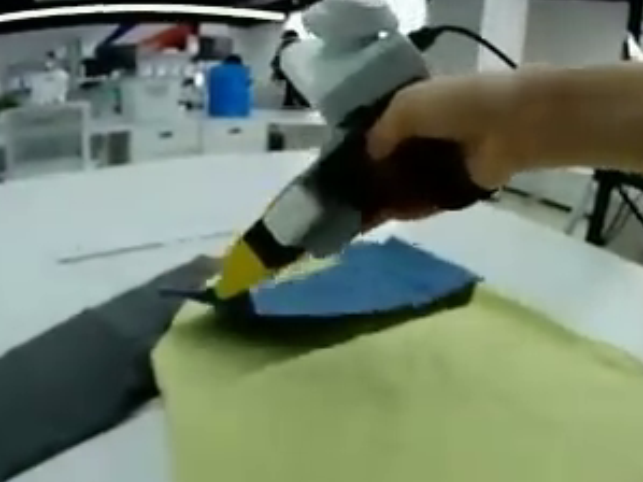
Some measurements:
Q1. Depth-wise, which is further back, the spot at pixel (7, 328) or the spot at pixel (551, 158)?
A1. The spot at pixel (7, 328)

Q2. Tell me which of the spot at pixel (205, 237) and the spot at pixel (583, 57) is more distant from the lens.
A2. The spot at pixel (583, 57)

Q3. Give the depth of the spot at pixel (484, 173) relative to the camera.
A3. ~9.0 inches

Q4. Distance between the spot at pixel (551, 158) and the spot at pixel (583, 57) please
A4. ~211.5 inches

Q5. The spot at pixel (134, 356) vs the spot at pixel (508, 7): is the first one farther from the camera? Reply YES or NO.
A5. NO

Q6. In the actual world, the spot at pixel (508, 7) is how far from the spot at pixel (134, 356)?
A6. ~198.4 inches

